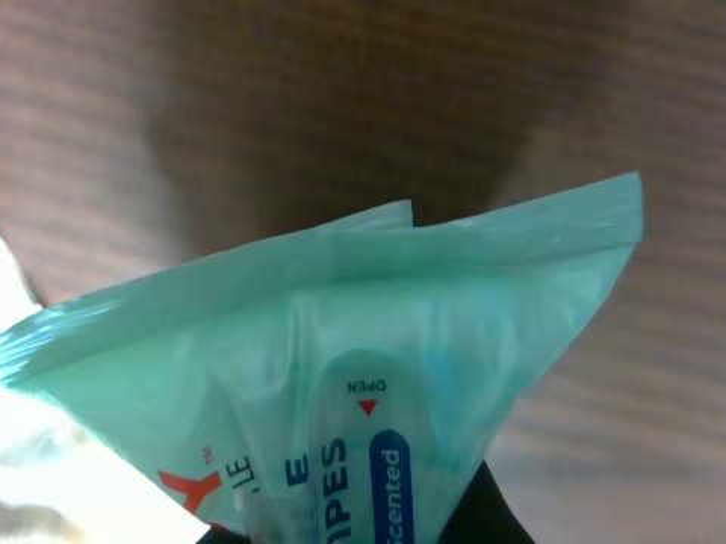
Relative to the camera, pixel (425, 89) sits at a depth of 8.7 centimeters.
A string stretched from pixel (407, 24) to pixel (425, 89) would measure 1.1 centimeters.
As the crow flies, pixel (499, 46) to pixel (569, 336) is 5.7 centimeters.
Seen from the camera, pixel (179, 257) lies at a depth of 10.0 centimeters.
